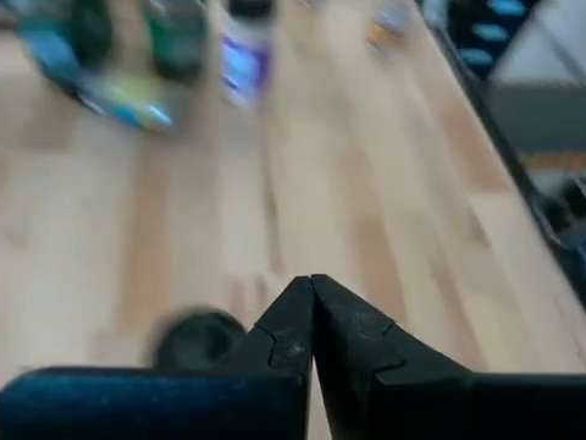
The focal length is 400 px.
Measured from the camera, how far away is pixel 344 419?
0.073 metres

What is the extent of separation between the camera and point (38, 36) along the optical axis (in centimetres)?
32.2

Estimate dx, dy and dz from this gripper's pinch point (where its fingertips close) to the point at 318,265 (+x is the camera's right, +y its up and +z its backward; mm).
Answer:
(15, -15, -193)

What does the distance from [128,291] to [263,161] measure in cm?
15.8

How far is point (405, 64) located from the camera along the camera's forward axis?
46.4 cm

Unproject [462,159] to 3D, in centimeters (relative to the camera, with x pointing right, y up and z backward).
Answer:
(16.3, 5.8, -39.1)

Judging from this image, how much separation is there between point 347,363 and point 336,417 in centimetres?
1.7

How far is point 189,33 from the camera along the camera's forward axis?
13.72 inches

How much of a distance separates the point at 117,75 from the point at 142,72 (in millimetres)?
33

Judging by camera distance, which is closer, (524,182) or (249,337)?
(249,337)

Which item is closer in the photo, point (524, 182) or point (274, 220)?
point (274, 220)

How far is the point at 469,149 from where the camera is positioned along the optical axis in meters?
0.400

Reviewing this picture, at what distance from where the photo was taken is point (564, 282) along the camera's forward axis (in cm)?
32.9

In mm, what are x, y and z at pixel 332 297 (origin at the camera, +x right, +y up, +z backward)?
(9, -17, -88)

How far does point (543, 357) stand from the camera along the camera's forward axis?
0.953 ft

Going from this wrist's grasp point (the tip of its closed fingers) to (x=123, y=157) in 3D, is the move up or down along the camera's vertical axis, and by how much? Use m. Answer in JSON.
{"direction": "up", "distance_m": 0.074}

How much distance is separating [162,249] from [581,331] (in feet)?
1.050

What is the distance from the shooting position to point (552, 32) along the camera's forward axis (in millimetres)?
2185

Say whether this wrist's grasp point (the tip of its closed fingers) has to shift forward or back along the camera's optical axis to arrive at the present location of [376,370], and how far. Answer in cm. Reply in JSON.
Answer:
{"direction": "back", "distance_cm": 5.1}

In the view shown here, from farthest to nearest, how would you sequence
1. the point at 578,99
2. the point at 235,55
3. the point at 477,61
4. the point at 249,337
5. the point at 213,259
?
the point at 578,99 → the point at 477,61 → the point at 235,55 → the point at 213,259 → the point at 249,337

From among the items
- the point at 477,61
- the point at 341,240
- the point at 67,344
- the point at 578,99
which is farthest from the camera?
the point at 578,99

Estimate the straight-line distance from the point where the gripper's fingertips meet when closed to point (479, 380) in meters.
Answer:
0.076

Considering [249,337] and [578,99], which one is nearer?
[249,337]

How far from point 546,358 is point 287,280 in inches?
7.60

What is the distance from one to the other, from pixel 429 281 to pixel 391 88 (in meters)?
0.228

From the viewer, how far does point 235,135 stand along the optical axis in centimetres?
36.5

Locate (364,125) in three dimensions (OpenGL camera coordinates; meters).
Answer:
(0.070, 0.094, -0.398)
